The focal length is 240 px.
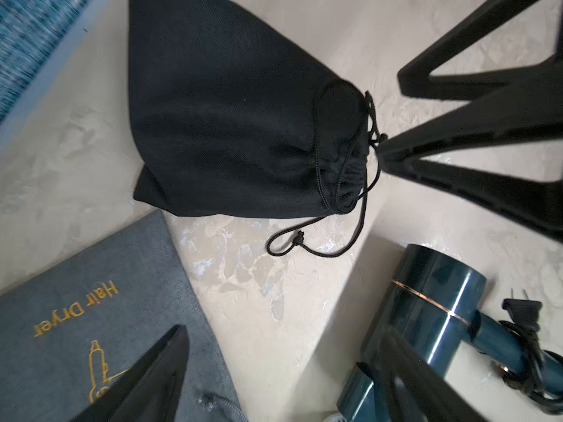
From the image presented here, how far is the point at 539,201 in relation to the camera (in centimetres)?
8.5

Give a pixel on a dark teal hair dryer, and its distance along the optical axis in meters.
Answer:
(433, 321), 0.194 meters

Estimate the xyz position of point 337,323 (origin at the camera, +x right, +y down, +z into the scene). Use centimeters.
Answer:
(5.9, 11.1, 25.1)

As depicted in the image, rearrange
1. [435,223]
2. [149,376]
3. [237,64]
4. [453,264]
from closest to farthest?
[149,376], [237,64], [453,264], [435,223]

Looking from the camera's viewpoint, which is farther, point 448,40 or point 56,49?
point 56,49

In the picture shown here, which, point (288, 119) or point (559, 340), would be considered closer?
point (288, 119)

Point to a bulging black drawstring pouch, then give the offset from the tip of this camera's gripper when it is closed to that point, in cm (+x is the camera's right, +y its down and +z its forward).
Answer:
[236, 121], offset (-3.6, -11.3, 8.5)

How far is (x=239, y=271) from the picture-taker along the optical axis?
0.250 m

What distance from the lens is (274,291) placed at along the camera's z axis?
0.250m

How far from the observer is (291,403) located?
244mm

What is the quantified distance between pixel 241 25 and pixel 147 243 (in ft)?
0.670

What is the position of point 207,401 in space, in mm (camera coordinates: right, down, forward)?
(-72, 174, 237)

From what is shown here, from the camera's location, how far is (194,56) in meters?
0.172

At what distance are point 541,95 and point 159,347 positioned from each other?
0.134 metres

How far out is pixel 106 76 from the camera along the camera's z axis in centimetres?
25.9

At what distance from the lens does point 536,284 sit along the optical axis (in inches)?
10.27

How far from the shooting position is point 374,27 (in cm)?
27.3

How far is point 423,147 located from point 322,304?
19.1cm

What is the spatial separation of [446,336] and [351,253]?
101 millimetres
